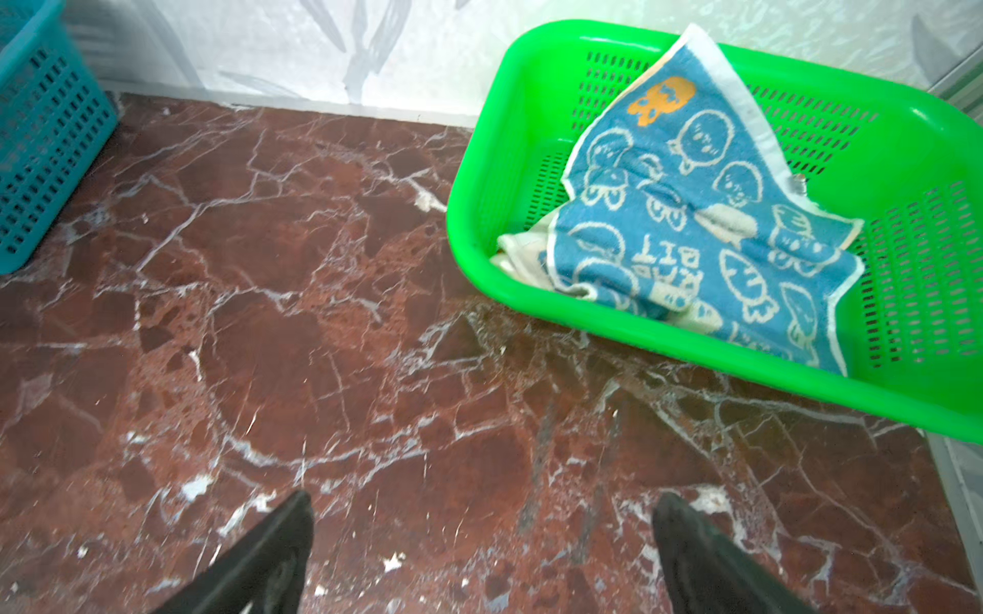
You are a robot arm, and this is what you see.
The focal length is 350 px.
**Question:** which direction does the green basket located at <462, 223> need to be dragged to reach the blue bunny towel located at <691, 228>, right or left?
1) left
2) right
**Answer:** 2

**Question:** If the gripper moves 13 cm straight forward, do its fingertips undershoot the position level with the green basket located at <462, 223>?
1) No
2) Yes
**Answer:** 2

